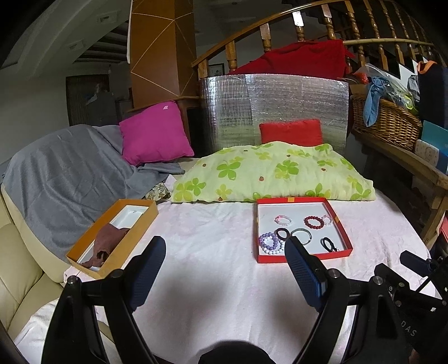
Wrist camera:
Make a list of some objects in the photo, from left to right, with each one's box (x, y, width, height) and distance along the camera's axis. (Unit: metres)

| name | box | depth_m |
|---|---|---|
| orange cardboard box | [66, 199, 92, 80] | 0.410 |
| brown cloth | [81, 223, 49, 45] | 0.443 |
| magenta pillow | [119, 101, 75, 65] | 0.831 |
| green floral pillow | [171, 142, 204, 60] | 0.653 |
| red shallow box | [255, 197, 98, 66] | 0.525 |
| red pillow | [259, 119, 64, 27] | 0.973 |

